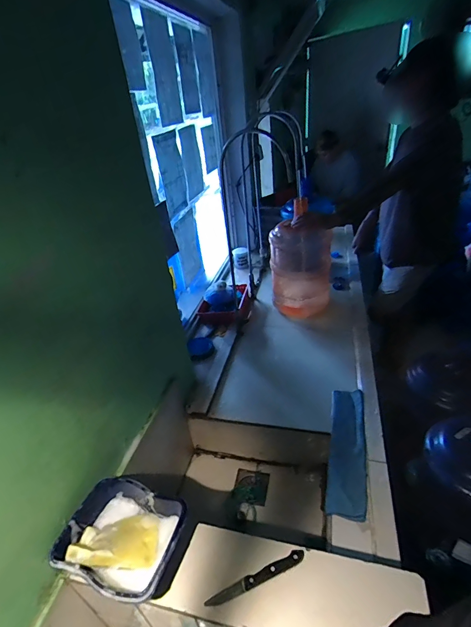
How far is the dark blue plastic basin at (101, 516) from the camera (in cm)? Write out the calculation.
Edge pixels: (143, 485), (94, 589)
True size across the view ~ 20.6 cm
Apparent size = sqrt((143 - 94)**2 + (589 - 485)**2) = 115 px
Focal length ~ 340 px
Depth = focal length * true size / apparent size = 340 * 20.6 / 115 = 60.9 cm
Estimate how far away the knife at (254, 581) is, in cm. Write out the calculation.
Edge pixels: (206, 606), (304, 552)
True size across the view ~ 19.0 cm
Apparent size = sqrt((304 - 206)**2 + (606 - 552)**2) = 112 px
Depth = focal length * true size / apparent size = 340 * 19.0 / 112 = 57.7 cm
